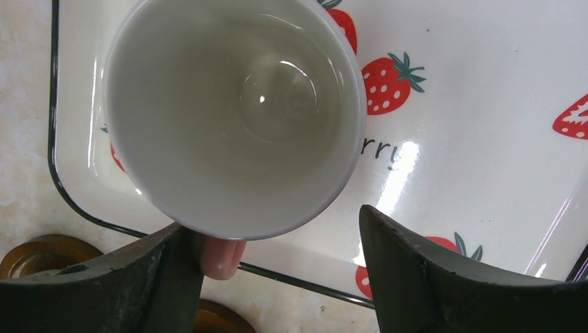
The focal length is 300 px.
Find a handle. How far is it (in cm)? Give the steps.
Position in the image: (220, 258)
Opposite edges: (200, 256), (240, 261)
Span in the image = √((240 - 200)² + (261 - 256)²) = 40 px
True span ≈ 1.6 cm
Depth = focal length · true span / span in the image = 300 · 1.6 / 40 = 12.0 cm
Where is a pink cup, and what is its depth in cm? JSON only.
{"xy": [236, 111], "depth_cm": 17.4}
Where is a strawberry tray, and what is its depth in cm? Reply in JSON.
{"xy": [471, 125], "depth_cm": 18.1}
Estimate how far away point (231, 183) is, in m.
0.120
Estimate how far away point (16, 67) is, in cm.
20.6
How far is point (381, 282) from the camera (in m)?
0.113
